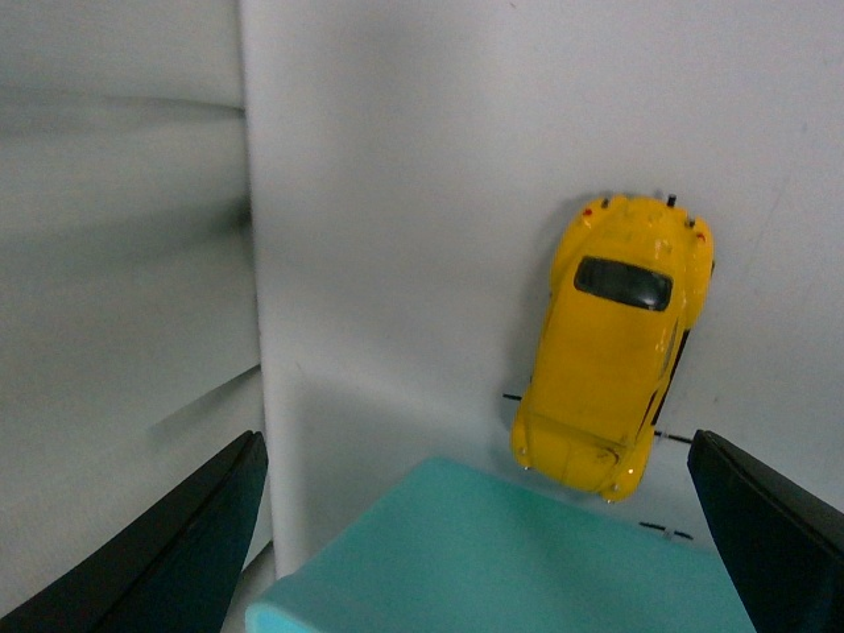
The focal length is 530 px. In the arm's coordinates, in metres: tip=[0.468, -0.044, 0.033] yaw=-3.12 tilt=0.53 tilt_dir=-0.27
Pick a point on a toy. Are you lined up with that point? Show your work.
Toy: pixel (613, 340)
Where the gripper would land: (565, 321)
Error right in the image ~ 0.015 m
Error up in the image ~ -0.002 m
Image right, in the arm's axes = (cos(yaw), sin(yaw)) = (cos(-3.12), sin(-3.12)) = (-1.000, -0.022)
Image up, in the arm's axes = (-sin(yaw), cos(yaw)) = (0.022, -1.000)
Move = error right * image right + error up * image up = 0.015 * (-1.000, -0.022) + (-0.002) * (0.022, -1.000) = (-0.015, 0.002) m
Goal = tip + move = (0.468, -0.044) + (-0.015, 0.002) = (0.453, -0.042) m
Distance to move = sqrt((-0.015)**2 + 0.002**2) = 0.015 m
Lined up (within 0.02 m)? 0.015 < 0.02, so yes
